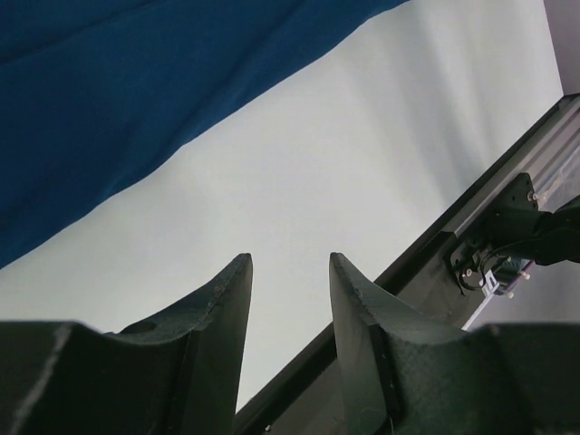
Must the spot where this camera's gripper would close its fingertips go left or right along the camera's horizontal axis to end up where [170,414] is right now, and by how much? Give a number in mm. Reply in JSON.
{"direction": "left", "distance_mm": 20}

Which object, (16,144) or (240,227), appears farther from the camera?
(240,227)

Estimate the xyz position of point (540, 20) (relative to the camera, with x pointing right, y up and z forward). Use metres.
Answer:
(0.353, 0.285, 0.500)

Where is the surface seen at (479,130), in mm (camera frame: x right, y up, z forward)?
(243, 117, 457)

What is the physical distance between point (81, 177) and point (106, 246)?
53 millimetres

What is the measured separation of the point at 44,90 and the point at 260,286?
217 millimetres

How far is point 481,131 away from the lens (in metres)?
0.46

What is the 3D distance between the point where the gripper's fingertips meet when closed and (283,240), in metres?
0.18

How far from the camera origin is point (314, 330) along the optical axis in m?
0.36

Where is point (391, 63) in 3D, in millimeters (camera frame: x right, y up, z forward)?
(105, 166, 373)

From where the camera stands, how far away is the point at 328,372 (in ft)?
1.21

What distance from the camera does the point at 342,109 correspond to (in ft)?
1.14

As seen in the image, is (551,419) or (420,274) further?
(420,274)

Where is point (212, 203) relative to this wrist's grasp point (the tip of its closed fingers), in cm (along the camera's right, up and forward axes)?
(-6.5, 3.2, 14.4)

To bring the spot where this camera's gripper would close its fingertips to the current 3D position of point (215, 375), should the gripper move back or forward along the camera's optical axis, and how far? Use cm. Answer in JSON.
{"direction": "back", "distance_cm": 6.5}

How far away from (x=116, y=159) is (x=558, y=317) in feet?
2.35

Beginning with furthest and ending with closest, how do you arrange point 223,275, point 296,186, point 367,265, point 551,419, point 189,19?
point 367,265, point 296,186, point 189,19, point 223,275, point 551,419

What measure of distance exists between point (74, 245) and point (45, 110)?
0.301 ft

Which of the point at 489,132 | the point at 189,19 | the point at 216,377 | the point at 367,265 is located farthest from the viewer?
the point at 489,132

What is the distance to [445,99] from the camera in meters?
0.42

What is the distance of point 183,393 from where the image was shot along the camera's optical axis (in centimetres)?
6.2

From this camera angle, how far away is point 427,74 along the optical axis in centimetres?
40.0

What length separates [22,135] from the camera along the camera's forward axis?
22.3cm

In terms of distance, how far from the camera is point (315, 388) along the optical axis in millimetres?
362

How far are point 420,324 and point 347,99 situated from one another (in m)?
0.31

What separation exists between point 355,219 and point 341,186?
0.04m

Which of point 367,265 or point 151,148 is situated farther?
point 367,265
